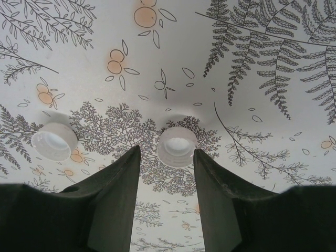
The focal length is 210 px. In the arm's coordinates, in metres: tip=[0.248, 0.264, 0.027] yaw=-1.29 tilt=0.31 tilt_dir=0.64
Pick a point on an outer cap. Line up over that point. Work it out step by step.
Outer cap: at (54, 142)
Where the gripper would land: (168, 143)
Gap right in the image ~ -0.096 m
Gap up in the image ~ -0.008 m
Image right, in the arm's axes = (cos(yaw), sin(yaw)) = (cos(-1.29), sin(-1.29)) = (0.277, -0.961)
Image up, in the arm's axes = (-sin(yaw), cos(yaw)) = (0.961, 0.277)
Move = gap right * image right + gap up * image up = -0.096 * (0.277, -0.961) + (-0.008) * (0.961, 0.277) = (-0.034, 0.090) m
Target = tip + move = (0.248, 0.264) + (-0.034, 0.090) = (0.214, 0.354) m
Length of the move = sqrt((-0.034)**2 + 0.090**2) = 0.096 m
Lined up before moving (within 0.02 m)? 0.096 >= 0.02, so no
